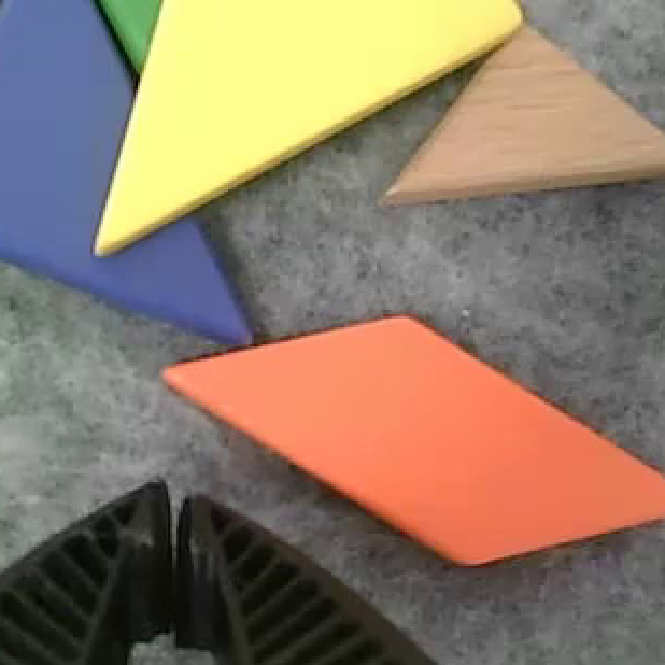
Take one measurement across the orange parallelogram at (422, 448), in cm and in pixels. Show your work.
Physical size ≈ 2.5 cm
Edge pixels: (381, 515), (478, 360)
Apparent size = √((478 − 381)² + (515 − 360)²) = 183 px
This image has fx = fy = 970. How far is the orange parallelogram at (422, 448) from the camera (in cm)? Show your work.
Distance = focal length × physical size ÷ apparent size = 970 × 2.5 ÷ 183 = 13.3 cm
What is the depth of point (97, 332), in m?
0.13
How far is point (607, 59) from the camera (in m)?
0.14
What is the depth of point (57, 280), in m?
0.13
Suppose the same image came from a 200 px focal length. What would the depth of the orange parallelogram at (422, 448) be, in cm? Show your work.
Distance = focal length × physical size ÷ apparent size = 200 × 2.5 ÷ 183 = 2.7 cm
